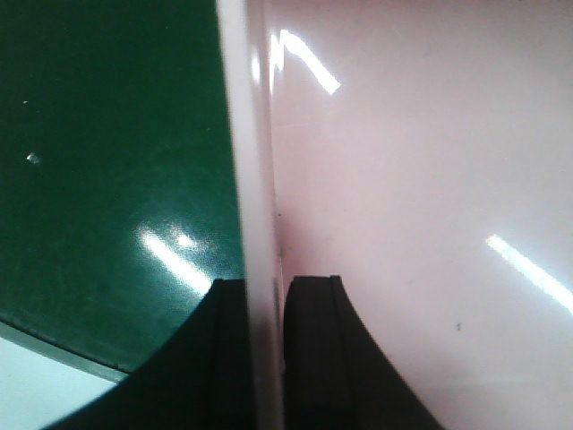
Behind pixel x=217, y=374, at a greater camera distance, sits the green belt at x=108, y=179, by 22 cm.
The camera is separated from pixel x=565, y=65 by 19 cm.
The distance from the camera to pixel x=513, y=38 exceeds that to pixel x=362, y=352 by 11 cm.
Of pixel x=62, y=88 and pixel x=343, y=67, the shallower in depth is pixel x=343, y=67.
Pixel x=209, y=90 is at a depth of 30 cm.
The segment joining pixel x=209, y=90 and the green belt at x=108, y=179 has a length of 9 cm.
